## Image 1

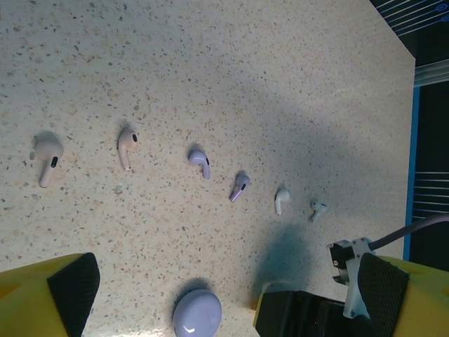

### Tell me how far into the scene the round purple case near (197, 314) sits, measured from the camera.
247 millimeters.

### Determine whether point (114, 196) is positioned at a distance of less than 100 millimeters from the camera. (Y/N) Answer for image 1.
N.

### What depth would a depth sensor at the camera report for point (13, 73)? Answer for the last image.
181 millimeters.

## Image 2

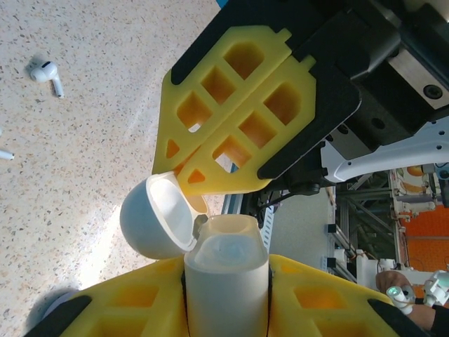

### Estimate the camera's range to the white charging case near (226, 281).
58 millimeters.

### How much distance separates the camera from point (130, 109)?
328 millimeters.

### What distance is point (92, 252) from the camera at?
266 millimeters.

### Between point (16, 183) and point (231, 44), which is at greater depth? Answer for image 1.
Point (231, 44).

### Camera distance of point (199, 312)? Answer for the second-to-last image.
248 millimeters.

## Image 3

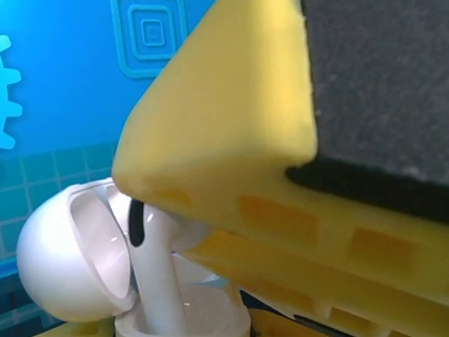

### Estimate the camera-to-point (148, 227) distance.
59 millimeters.

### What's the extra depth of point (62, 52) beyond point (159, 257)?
424 millimeters.

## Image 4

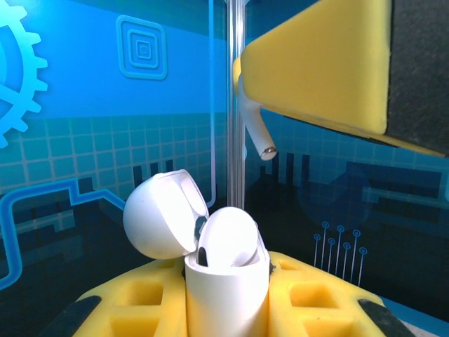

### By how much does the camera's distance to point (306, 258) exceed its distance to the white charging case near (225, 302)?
669 millimeters.

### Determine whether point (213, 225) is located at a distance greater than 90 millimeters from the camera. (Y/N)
N.

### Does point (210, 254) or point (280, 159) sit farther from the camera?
Point (280, 159).

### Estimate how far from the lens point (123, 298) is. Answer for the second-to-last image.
62 millimeters.

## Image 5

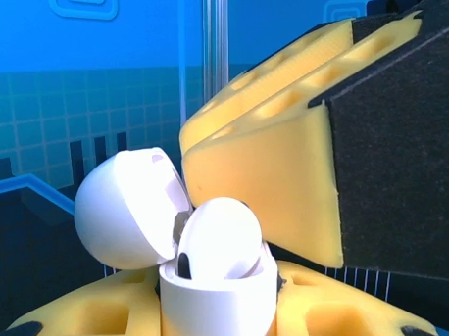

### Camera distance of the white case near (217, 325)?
63 millimeters.

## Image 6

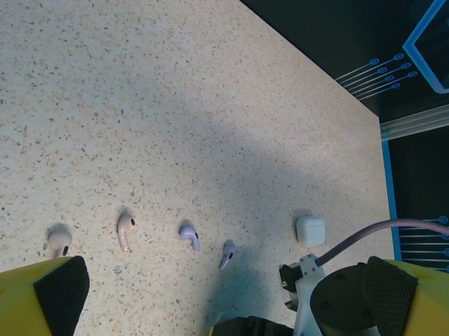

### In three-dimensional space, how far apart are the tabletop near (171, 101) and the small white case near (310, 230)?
274 millimeters.

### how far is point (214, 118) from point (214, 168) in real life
67 millimeters.

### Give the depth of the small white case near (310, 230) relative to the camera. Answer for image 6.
433 millimeters.

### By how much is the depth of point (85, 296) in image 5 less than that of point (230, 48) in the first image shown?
223 millimeters.

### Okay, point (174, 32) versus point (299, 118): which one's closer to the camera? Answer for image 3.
Point (299, 118).

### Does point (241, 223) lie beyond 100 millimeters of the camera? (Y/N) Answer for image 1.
Y.

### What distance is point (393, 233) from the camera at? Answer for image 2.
3177 millimeters.

